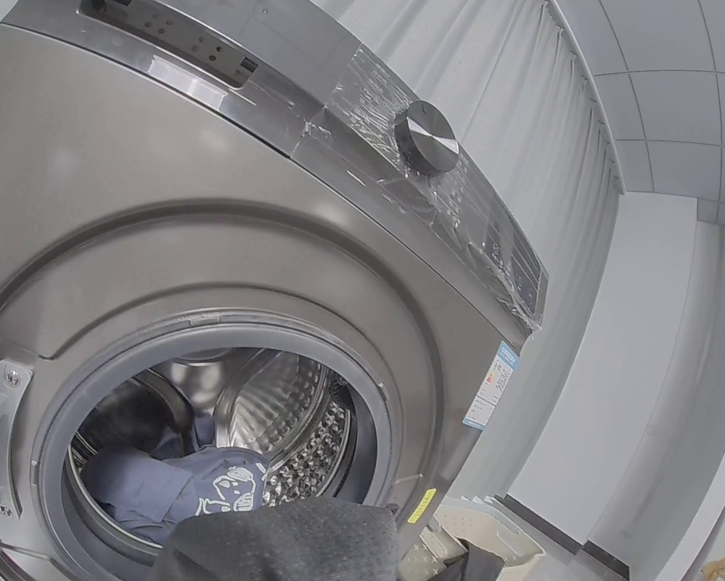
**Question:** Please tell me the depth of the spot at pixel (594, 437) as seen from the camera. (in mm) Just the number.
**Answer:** 1777

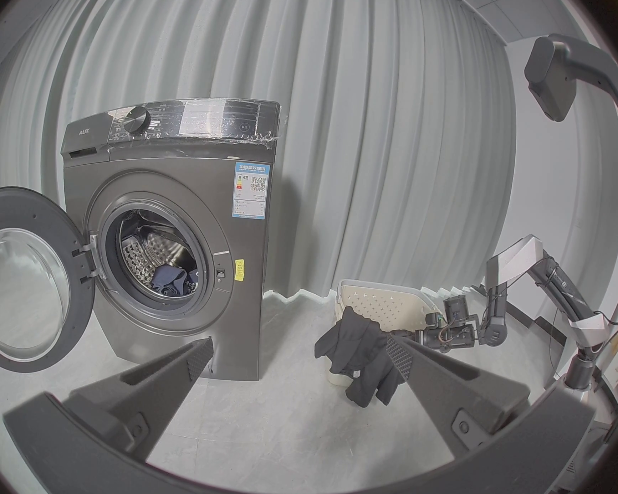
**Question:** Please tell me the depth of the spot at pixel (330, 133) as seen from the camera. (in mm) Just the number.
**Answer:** 912

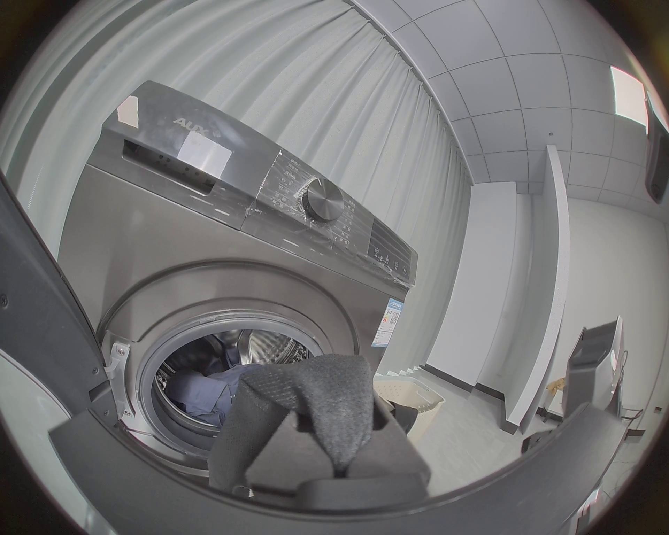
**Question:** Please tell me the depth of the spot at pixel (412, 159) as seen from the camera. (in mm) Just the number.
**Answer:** 1297

